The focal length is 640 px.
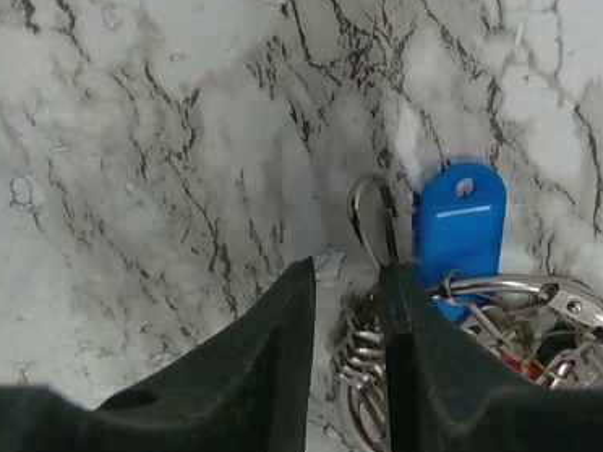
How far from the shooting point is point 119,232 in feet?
0.490

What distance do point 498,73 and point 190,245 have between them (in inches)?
3.15

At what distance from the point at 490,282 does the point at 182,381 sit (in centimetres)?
9.6

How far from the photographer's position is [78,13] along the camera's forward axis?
4.91 inches

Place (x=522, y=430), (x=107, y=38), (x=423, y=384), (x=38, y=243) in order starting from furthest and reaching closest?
1. (x=38, y=243)
2. (x=107, y=38)
3. (x=423, y=384)
4. (x=522, y=430)

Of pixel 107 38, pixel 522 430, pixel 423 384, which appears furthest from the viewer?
pixel 107 38

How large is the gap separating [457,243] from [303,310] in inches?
1.93

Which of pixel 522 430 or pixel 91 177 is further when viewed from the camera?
pixel 91 177

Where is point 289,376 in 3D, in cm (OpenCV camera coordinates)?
(-0.2, 2.4, 10.2)

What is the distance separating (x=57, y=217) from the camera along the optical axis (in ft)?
0.481

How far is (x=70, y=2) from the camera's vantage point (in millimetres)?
124

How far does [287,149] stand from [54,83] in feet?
0.159

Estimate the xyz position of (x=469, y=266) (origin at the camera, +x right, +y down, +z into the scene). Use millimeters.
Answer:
(41, 10, 155)

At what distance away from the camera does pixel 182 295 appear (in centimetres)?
15.9

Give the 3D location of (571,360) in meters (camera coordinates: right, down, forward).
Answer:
(0.071, 0.035, 0.162)

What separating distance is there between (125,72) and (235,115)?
2.3cm

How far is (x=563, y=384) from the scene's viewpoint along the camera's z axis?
0.164m

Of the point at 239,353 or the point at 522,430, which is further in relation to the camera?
the point at 239,353

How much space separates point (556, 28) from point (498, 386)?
0.088 m

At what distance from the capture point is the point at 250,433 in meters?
0.073

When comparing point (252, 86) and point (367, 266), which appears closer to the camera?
point (252, 86)

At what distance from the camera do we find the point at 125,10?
4.92 inches

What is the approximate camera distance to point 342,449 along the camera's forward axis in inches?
7.47
